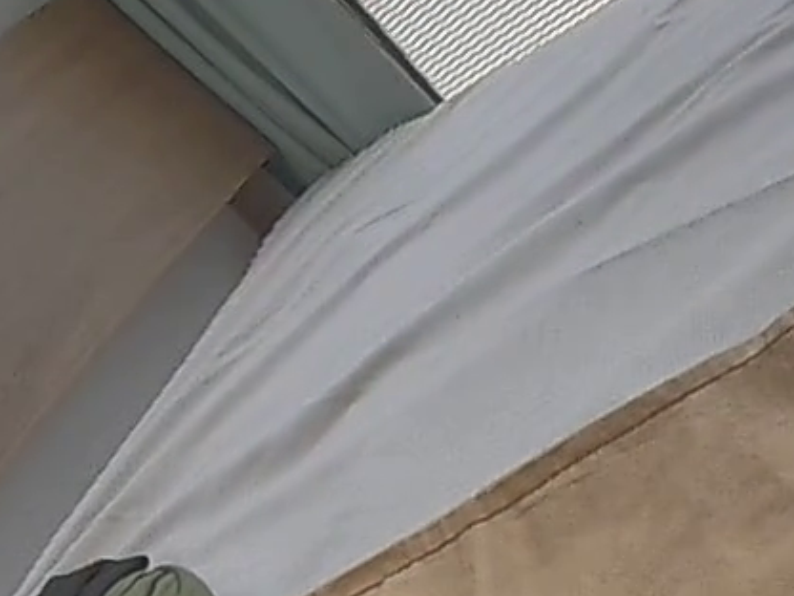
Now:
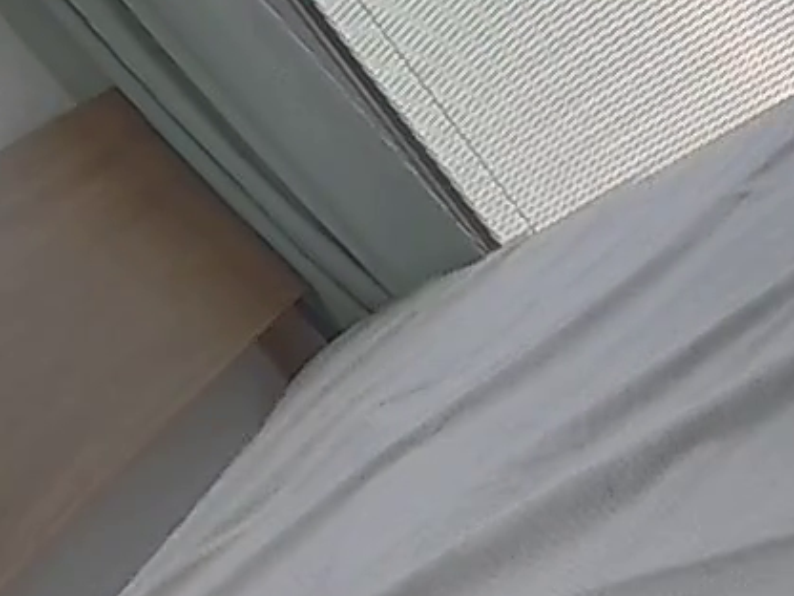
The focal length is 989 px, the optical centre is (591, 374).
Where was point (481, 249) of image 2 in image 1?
[427, 103]
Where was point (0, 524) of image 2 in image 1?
[29, 368]
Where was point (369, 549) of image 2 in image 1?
[383, 313]
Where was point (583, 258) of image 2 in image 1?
[523, 96]
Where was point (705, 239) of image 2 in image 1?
[631, 61]
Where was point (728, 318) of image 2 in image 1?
[654, 109]
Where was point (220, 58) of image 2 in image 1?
out of view
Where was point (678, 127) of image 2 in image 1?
out of view
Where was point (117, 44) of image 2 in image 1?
out of view
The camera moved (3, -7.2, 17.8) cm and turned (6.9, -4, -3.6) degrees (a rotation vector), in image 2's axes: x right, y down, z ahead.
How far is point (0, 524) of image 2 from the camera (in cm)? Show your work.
In image 1: (29, 368)
Lens distortion: too large to triangulate
Depth by eye ~ 95.0 cm
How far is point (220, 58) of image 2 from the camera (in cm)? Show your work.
In image 1: out of view, so can't triangulate
Depth by eye ~ 114.5 cm
